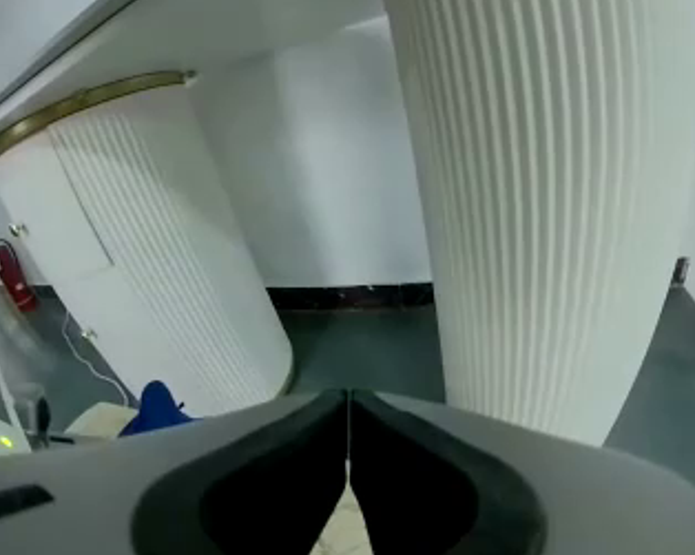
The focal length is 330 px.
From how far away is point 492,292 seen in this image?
0.302 meters

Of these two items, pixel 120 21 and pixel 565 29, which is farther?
pixel 120 21

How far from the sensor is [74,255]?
433 mm

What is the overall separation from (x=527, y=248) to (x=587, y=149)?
93 mm

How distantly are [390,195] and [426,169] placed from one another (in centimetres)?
46.9

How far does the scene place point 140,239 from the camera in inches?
18.35

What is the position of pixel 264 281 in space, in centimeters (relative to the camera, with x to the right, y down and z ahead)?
(-25.7, 1.7, 102.5)

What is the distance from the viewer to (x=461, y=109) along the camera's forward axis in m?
0.214

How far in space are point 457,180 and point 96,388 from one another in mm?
1231

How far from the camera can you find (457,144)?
0.785 feet

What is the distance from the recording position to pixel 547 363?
0.312 m

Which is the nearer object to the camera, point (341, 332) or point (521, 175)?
point (521, 175)

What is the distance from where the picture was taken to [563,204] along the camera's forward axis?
0.214 m

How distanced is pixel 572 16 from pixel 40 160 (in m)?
0.599

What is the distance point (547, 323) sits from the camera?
0.933 feet

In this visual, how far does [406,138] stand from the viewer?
0.673m

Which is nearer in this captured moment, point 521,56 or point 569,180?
point 521,56

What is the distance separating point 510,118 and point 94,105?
506 mm

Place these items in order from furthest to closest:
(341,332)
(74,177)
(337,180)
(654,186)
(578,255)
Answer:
(341,332)
(337,180)
(74,177)
(578,255)
(654,186)

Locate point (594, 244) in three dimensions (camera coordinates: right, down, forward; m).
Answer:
(0.189, -0.020, 0.222)

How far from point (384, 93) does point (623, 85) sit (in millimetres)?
558

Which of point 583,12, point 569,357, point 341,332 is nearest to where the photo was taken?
point 583,12

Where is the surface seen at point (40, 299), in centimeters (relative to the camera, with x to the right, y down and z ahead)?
(-183.7, 19.8, 161.7)
